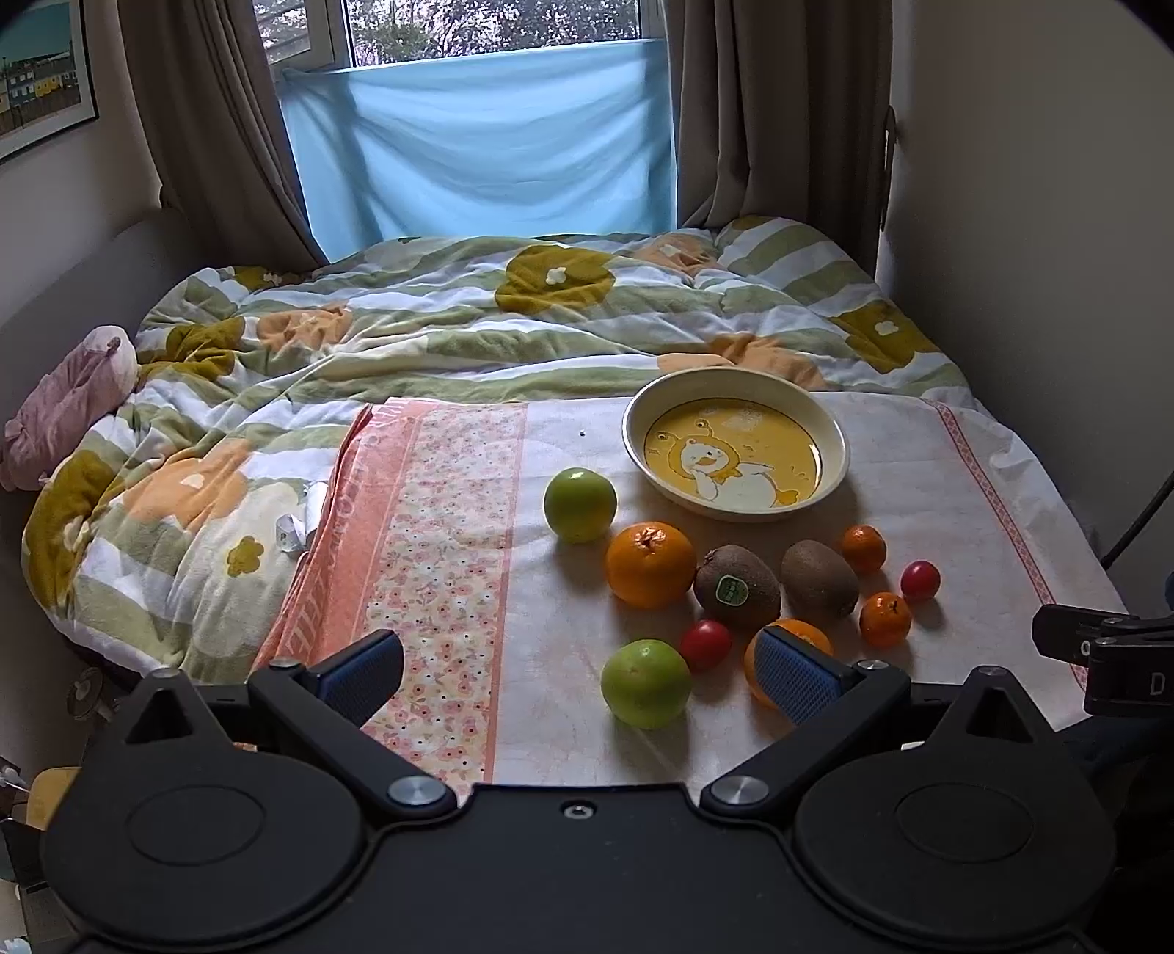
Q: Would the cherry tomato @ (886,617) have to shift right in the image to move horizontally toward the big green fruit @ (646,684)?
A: no
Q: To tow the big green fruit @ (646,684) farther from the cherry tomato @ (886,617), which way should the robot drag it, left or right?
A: left
